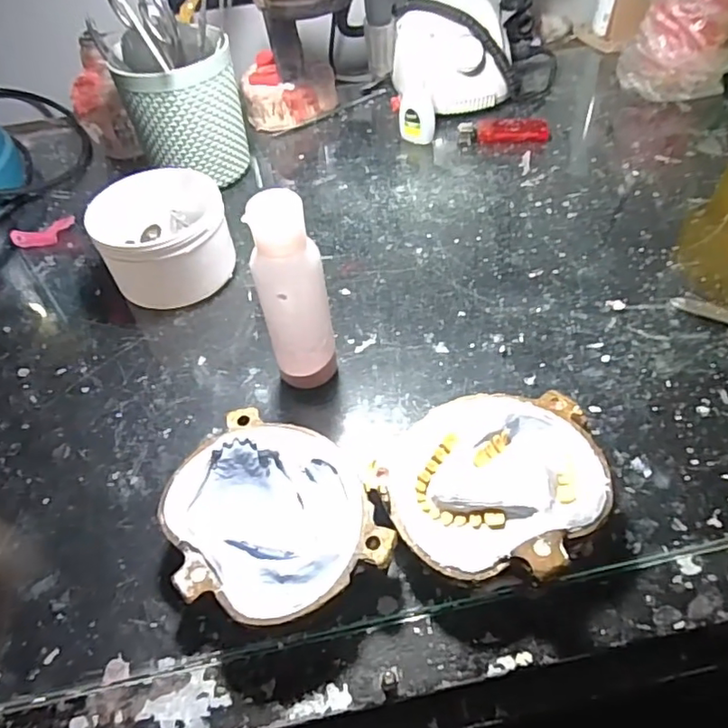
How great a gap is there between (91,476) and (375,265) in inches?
9.48

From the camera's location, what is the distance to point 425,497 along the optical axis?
289 millimetres

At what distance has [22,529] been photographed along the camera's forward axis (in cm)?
31.6

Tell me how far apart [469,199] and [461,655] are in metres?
0.354

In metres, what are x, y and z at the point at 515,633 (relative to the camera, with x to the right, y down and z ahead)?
(0.070, 0.124, 0.267)

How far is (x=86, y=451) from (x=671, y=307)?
38.6 cm

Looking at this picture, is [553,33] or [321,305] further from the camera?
[553,33]

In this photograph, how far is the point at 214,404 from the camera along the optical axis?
1.191 feet

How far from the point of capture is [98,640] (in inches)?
10.89

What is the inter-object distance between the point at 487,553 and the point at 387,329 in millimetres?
177

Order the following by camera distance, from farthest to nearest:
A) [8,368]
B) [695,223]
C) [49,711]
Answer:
[695,223] → [8,368] → [49,711]

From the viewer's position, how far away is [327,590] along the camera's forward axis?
25.4 cm

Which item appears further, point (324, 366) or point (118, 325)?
point (118, 325)

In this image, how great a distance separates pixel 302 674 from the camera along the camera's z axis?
26.2 cm

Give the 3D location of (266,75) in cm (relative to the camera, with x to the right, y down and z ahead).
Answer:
(-9.5, -27.9, 55.9)

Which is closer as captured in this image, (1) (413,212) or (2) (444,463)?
(2) (444,463)

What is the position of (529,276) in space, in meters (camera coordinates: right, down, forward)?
(0.120, -0.063, 0.419)

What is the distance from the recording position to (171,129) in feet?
1.517

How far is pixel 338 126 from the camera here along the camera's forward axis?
57.8 centimetres

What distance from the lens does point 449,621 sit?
273 mm

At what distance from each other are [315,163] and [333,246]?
0.124m

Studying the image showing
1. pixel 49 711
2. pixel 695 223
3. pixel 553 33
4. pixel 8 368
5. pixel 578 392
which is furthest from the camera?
pixel 553 33

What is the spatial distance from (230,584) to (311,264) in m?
0.161
